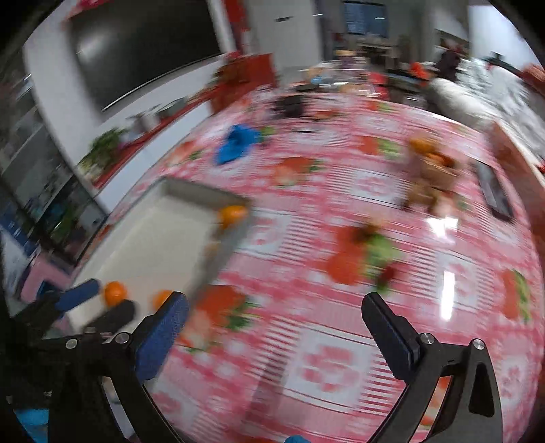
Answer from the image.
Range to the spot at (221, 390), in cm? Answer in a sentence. In camera coordinates, the spot at (221, 390) has a depth of 14.7 centimetres.
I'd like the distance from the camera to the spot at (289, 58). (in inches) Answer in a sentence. The spot at (289, 58) lies at roughly 127.2 inches from the camera.
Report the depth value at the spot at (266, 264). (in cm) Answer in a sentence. The spot at (266, 264) has a depth from the camera of 22.3 centimetres.
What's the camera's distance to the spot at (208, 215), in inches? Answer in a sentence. In this image, the depth of the spot at (208, 215) is roughly 11.0 inches.
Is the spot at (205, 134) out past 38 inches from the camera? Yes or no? No.
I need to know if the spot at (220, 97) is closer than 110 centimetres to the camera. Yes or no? No.
